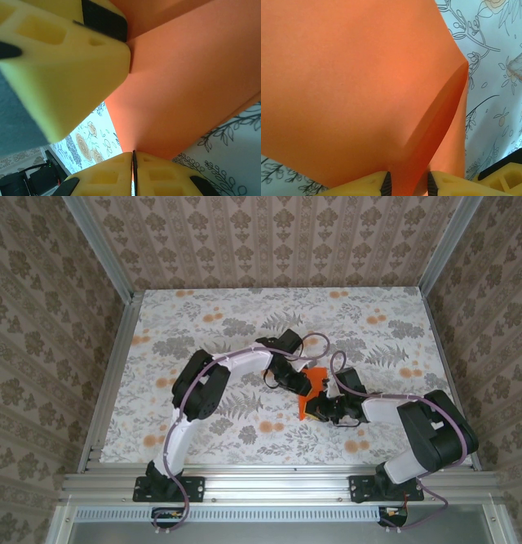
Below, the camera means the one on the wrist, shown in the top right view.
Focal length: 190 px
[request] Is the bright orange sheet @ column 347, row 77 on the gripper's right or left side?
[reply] Should be left.
